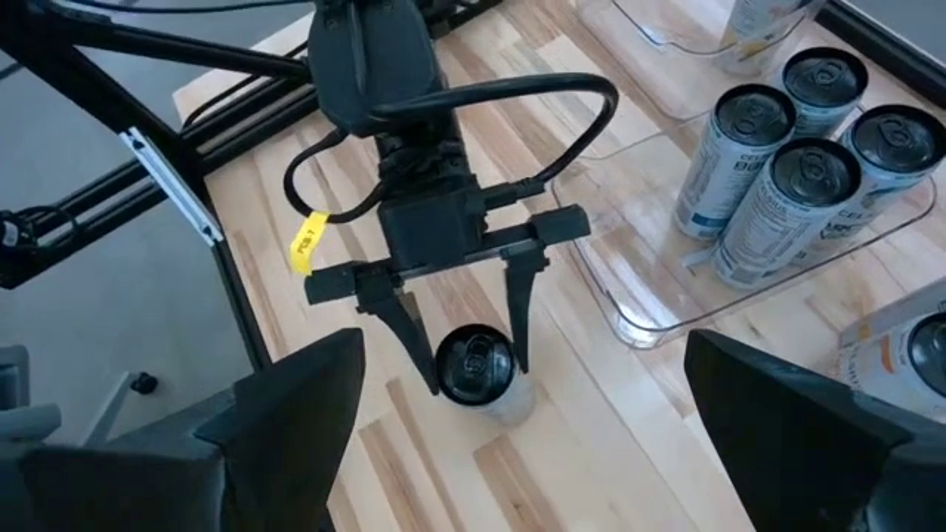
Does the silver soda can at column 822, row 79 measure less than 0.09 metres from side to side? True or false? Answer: True
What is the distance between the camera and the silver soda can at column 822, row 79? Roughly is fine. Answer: 0.34 metres
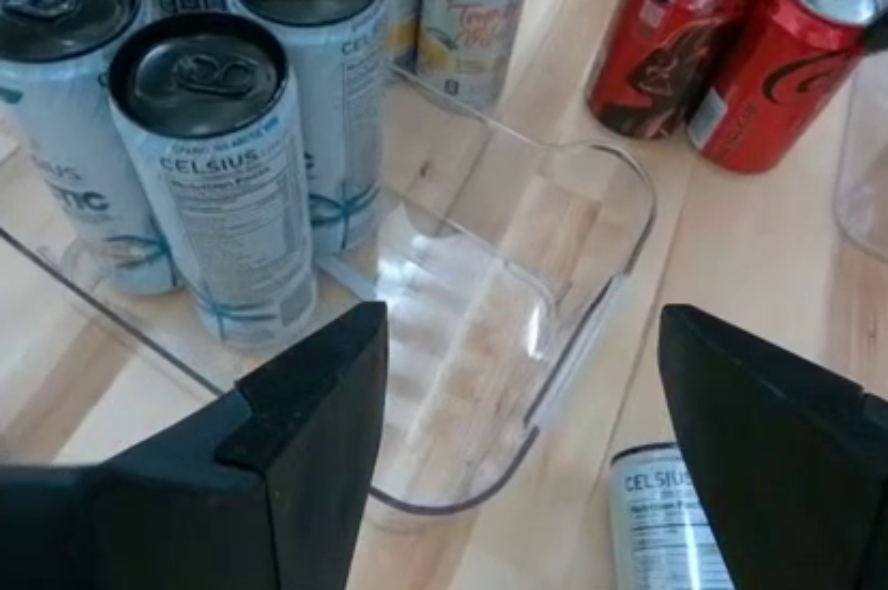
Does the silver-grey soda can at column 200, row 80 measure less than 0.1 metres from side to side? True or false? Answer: True
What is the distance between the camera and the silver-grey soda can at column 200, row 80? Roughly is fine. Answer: 0.21 metres
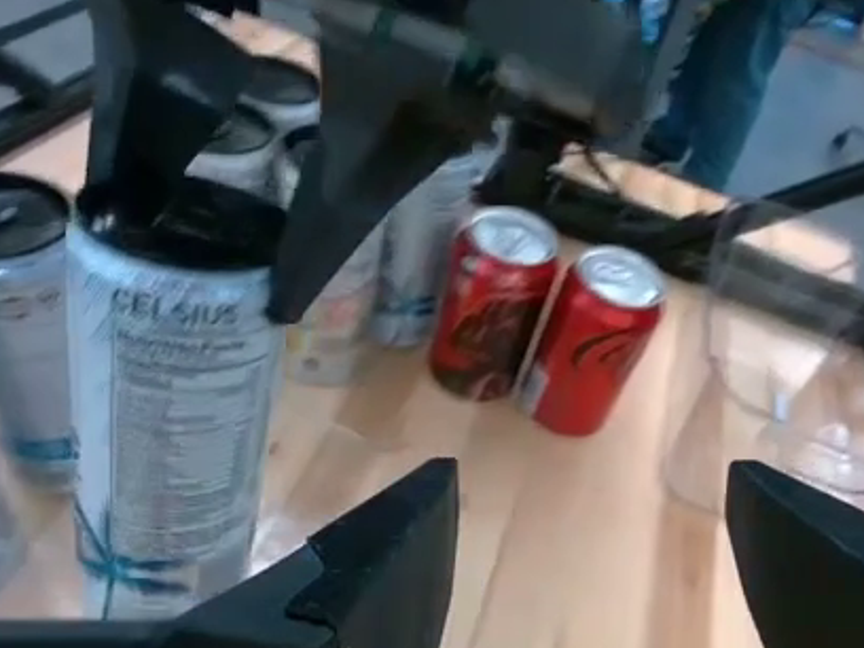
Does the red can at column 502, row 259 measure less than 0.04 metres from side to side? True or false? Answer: False
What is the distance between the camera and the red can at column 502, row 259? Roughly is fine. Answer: 0.39 metres
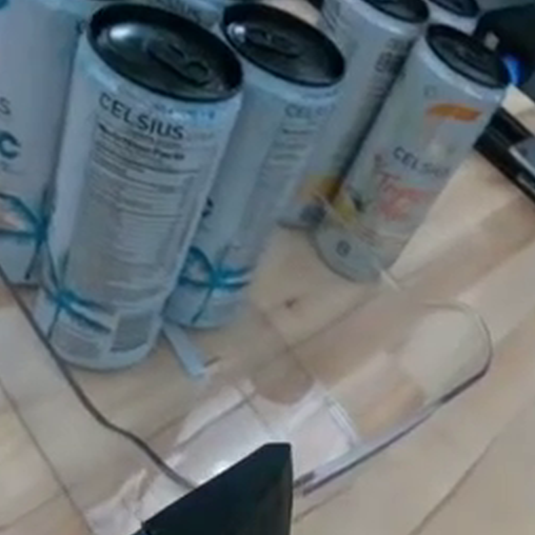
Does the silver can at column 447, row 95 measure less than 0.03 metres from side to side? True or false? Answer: False
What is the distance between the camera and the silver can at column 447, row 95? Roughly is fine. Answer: 0.36 metres
